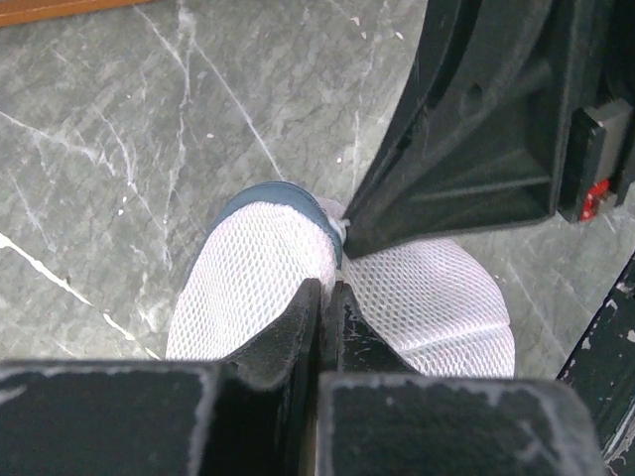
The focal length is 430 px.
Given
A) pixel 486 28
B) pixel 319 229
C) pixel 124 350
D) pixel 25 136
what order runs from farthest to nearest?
pixel 25 136
pixel 124 350
pixel 319 229
pixel 486 28

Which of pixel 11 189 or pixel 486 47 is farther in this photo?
pixel 11 189

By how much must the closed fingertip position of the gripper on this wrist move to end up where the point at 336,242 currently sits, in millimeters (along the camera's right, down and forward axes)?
(2, -17, 10)

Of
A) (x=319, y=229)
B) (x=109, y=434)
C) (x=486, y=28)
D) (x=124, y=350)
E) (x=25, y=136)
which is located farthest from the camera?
(x=25, y=136)

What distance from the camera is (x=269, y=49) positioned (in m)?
0.373

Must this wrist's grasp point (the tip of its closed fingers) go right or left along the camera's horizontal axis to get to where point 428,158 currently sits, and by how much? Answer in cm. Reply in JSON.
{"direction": "right", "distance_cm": 3.0}

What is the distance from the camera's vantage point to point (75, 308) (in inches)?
13.35

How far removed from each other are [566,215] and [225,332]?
13.9cm

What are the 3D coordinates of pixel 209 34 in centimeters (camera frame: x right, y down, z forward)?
(-9.2, -17.5, 37.4)

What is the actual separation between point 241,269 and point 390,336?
6.7 centimetres

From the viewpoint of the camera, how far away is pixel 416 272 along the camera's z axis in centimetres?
20.9

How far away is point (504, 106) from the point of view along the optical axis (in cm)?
12.5

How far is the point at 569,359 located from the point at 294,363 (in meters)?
0.343

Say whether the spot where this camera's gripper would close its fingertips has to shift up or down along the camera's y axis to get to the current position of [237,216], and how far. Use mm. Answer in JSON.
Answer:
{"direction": "up", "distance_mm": 28}

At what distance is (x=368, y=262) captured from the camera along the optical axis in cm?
19.4

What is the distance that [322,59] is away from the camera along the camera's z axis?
0.372m

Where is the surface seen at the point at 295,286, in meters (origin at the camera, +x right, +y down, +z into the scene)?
(-0.008, 0.017, 0.156)

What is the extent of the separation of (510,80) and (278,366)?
0.089 m

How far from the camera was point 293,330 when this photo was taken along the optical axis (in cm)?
9.8

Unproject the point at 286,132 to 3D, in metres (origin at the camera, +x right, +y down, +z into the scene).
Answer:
(-0.025, -0.088, 0.362)

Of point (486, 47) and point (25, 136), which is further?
point (25, 136)

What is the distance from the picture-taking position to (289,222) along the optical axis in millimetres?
167

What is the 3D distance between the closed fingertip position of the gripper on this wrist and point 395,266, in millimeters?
64

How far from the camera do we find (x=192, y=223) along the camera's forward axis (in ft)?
1.148

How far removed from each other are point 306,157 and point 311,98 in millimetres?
52

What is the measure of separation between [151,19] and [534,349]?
1.395 feet

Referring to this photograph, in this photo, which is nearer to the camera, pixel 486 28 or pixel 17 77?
pixel 486 28
